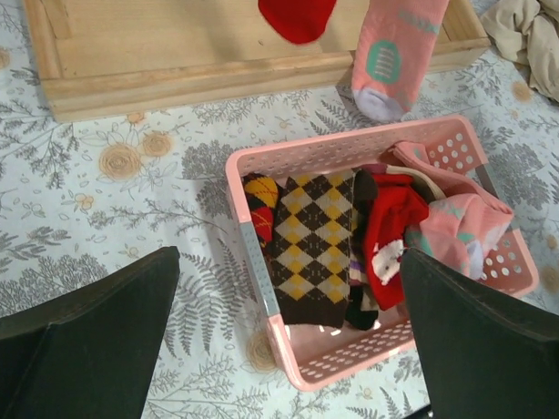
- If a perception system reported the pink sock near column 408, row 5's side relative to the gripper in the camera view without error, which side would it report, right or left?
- Right.
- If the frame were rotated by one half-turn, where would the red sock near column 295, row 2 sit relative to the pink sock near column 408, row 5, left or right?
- Right.
